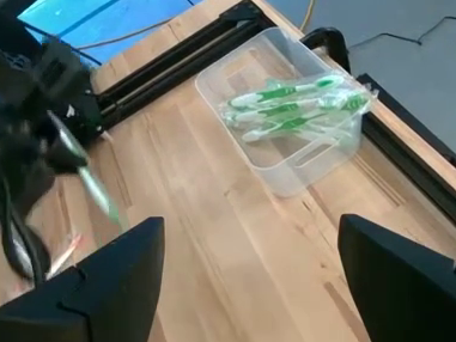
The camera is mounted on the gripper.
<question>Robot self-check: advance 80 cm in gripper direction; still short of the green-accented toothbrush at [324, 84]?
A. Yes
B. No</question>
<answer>B</answer>
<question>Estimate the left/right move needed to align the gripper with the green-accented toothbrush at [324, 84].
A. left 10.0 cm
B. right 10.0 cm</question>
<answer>B</answer>
